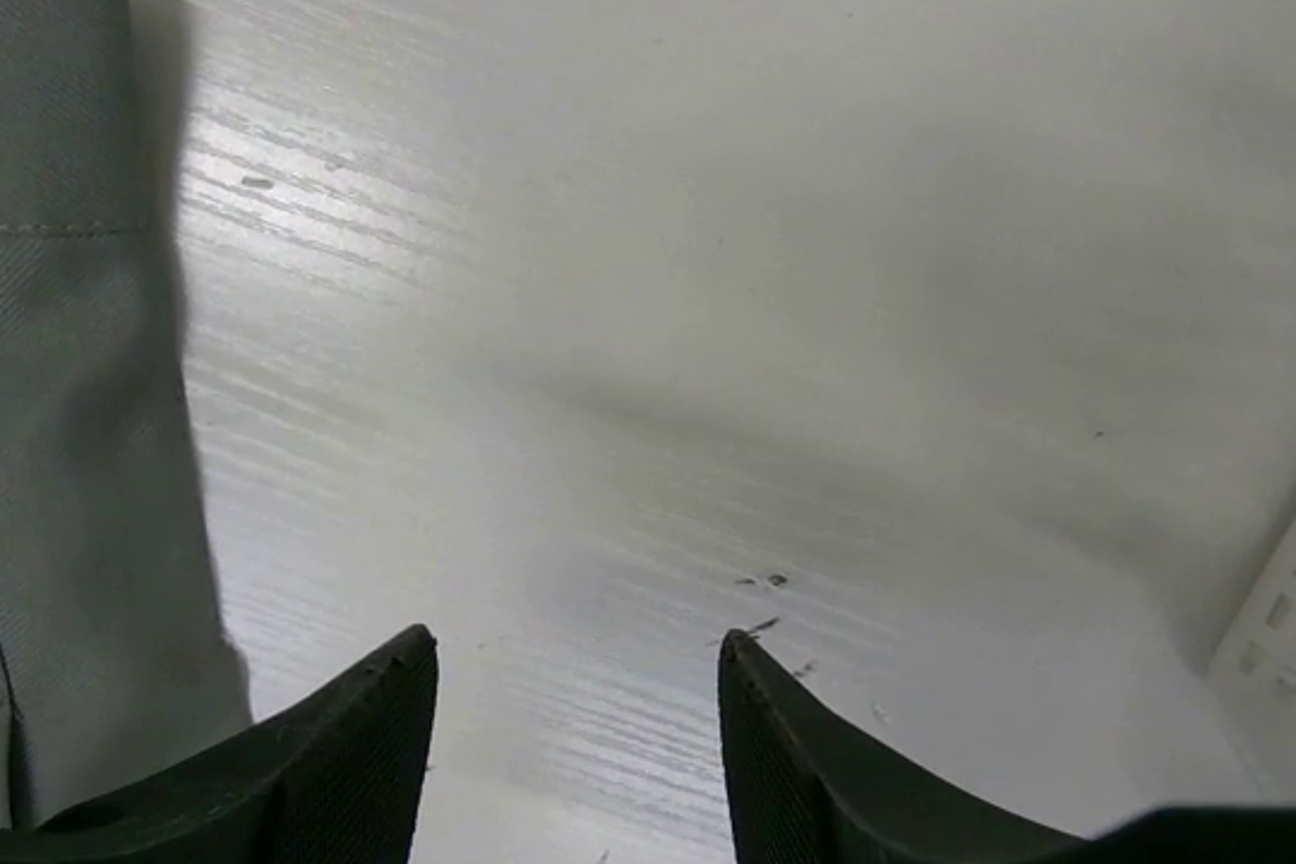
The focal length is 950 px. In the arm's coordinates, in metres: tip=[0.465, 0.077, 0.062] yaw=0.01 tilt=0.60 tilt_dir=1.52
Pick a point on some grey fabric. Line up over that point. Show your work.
Grey fabric: pixel (27, 656)
Where the gripper would land: (574, 559)
Error right in the image ≈ -0.112 m
Error up in the image ≈ -0.019 m
Image right, in the arm's axes = (cos(yaw), sin(yaw)) = (cos(0.01), sin(0.01)) = (1.000, 0.010)
Image up, in the arm's axes = (-sin(yaw), cos(yaw)) = (-0.010, 1.000)
Move = error right * image right + error up * image up = -0.112 * (1.000, 0.010) + (-0.019) * (-0.010, 1.000) = (-0.112, -0.020) m
Goal = tip + move = (0.465, 0.077) + (-0.112, -0.020) = (0.353, 0.057) m
Distance to move = sqrt((-0.112)^2 + (-0.020)^2) = 0.114 m
Already lined up (within 0.02 m)? 0.114 >= 0.02, so no
